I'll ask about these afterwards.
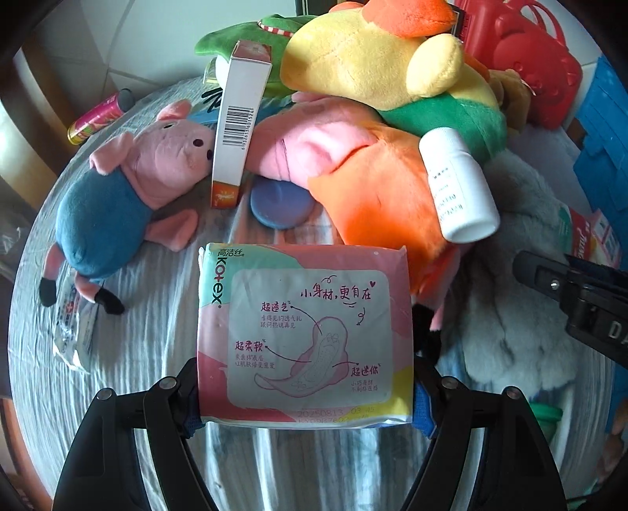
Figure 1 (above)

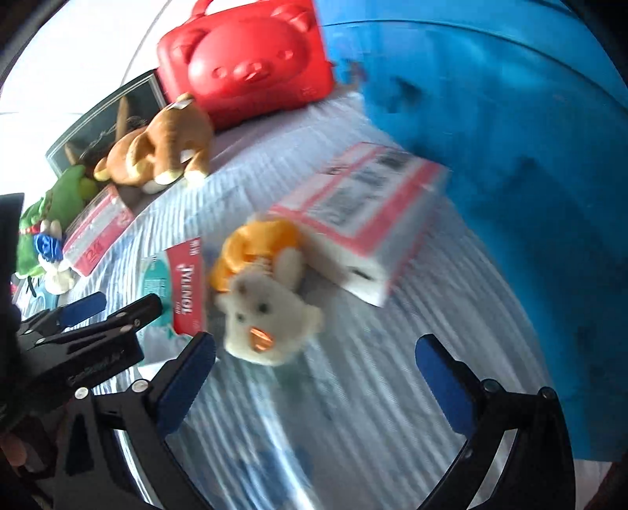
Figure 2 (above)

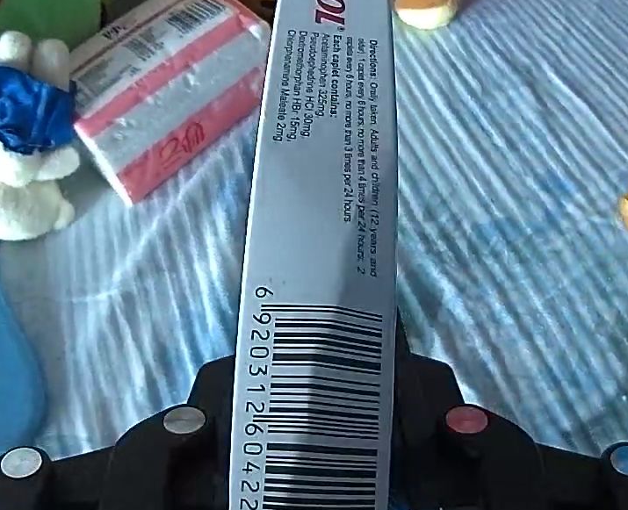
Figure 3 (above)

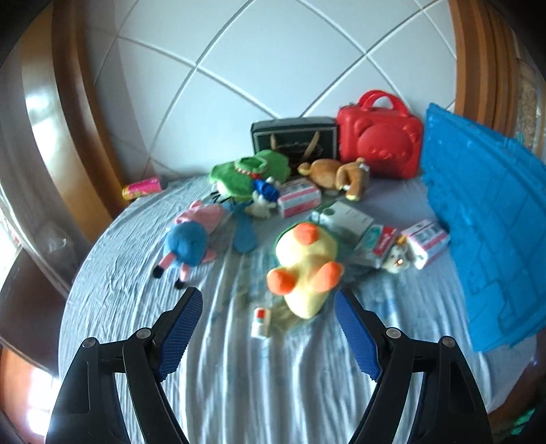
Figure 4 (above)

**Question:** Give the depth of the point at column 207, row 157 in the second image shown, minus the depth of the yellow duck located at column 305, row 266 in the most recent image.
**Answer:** -5.9cm.

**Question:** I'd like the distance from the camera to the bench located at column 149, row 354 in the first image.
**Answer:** 15.5cm.

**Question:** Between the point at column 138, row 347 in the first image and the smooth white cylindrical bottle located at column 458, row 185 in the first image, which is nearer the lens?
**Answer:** The smooth white cylindrical bottle located at column 458, row 185 in the first image.

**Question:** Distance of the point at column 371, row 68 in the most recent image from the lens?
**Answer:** 50.8cm.

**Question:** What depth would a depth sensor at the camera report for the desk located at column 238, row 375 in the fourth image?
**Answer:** 27.6cm.

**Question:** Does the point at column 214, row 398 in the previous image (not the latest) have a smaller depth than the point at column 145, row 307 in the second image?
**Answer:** Yes.

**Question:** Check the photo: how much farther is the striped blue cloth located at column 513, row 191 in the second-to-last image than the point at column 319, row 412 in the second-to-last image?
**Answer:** 18.3cm.

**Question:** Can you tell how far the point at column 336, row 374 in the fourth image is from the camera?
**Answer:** 25.8cm.

